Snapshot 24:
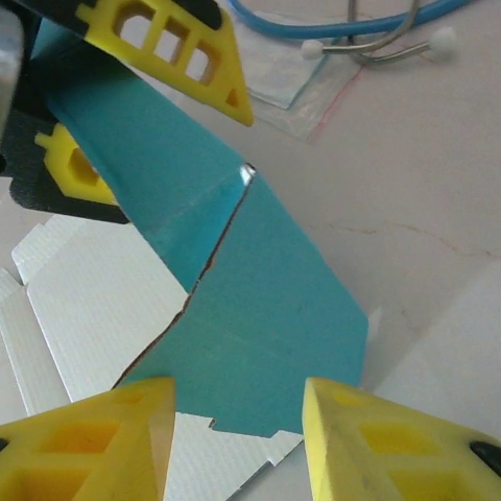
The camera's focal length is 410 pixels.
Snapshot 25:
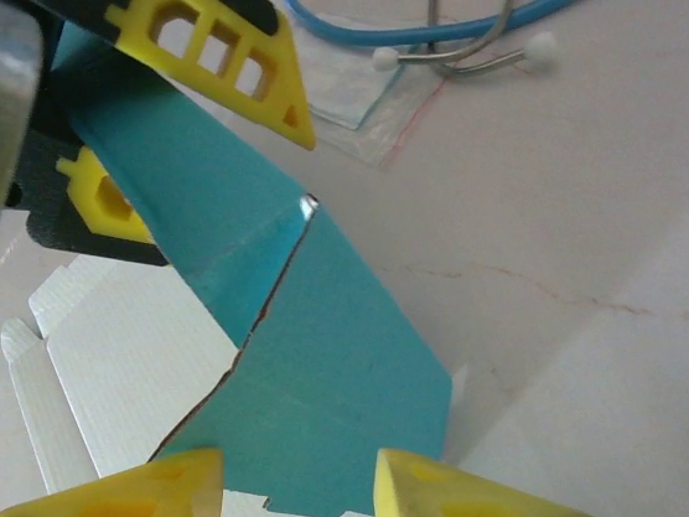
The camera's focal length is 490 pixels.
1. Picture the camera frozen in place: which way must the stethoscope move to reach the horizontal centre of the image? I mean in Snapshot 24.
Left
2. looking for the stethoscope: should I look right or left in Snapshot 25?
Right
